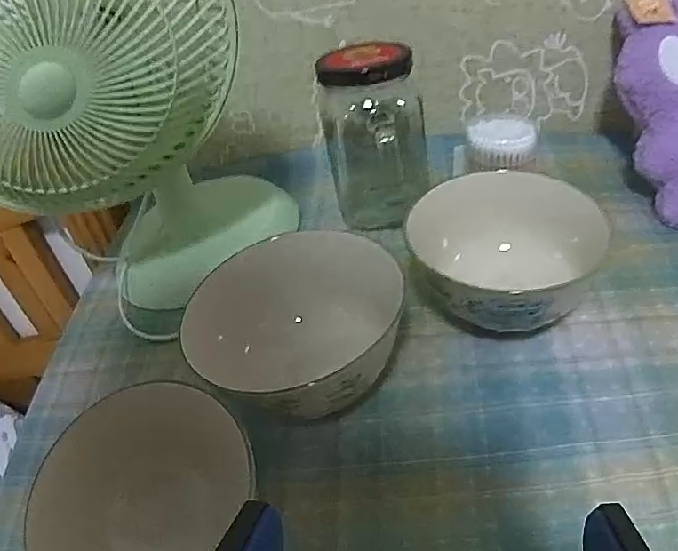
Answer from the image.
Q: Find the depth of the spot at (155,462). No need to be exact. Reply in plain English.
A: The depth is 26 cm.
Q: How far away does the spot at (312,91) sit from the point where this was shot? No need to be exact. Reply in plain English.
A: That's 52 cm.
Q: How far away from the viewer does the spot at (404,369) sit? No need to be exact. Reply in plain English.
A: It's 33 cm away.
Q: So how far away from us is the spot at (484,266) in this picture? No need to be exact. Reply in plain English.
A: Roughly 35 cm.
Q: The spot at (204,60) is how far from the camera? No need to be exact. Reply in plain English.
A: 30 cm.
